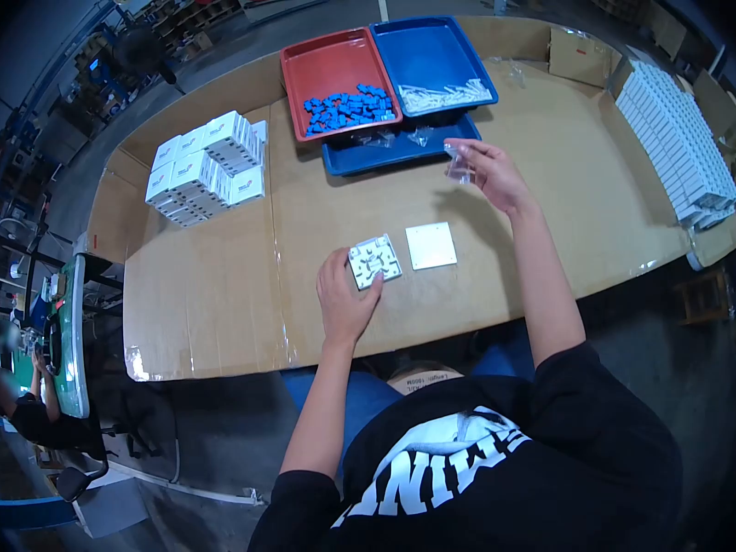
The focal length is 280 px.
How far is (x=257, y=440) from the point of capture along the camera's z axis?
45.39 inches

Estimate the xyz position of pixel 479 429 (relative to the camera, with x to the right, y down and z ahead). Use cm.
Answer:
(17.2, 23.2, 36.4)

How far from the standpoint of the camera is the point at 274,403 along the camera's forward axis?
3.713ft

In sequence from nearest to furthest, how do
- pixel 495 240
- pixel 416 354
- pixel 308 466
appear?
pixel 308 466 < pixel 495 240 < pixel 416 354

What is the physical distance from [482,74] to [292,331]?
753 mm

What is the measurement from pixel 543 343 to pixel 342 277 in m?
0.357

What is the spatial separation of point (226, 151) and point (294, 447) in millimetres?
629

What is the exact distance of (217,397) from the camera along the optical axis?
1161 millimetres

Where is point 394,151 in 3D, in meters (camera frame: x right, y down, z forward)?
(0.063, -0.282, 0.601)

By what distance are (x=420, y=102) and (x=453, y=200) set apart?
246 millimetres

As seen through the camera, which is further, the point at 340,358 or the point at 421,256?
the point at 421,256

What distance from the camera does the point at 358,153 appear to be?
0.612m

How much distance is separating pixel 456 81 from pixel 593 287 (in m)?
0.570

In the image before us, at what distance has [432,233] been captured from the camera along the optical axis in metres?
0.546

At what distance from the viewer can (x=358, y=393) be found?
56.4 centimetres

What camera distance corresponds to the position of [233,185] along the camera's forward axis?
638 millimetres

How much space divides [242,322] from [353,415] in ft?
1.005

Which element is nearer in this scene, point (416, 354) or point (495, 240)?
point (495, 240)

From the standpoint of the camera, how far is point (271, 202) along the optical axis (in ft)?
2.088

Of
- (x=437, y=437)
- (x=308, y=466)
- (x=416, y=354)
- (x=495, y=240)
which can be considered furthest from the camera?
(x=416, y=354)

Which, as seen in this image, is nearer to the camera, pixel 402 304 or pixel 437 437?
pixel 437 437

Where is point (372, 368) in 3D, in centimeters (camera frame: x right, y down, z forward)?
(2.0, 36.4, 107.2)

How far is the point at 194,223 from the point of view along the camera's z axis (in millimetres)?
642
